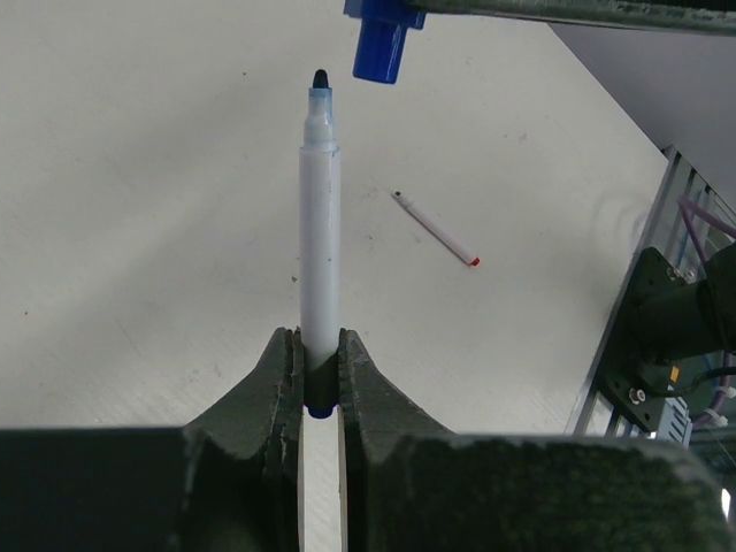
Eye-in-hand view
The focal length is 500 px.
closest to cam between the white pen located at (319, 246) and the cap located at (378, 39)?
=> The cap.
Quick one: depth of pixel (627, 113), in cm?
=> 66.8 centimeters.
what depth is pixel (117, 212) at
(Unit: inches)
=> 11.0 inches.
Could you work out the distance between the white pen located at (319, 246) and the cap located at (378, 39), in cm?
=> 4.6 centimeters.
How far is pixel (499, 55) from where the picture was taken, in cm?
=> 54.2 centimeters.
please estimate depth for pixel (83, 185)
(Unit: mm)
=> 273 millimeters.
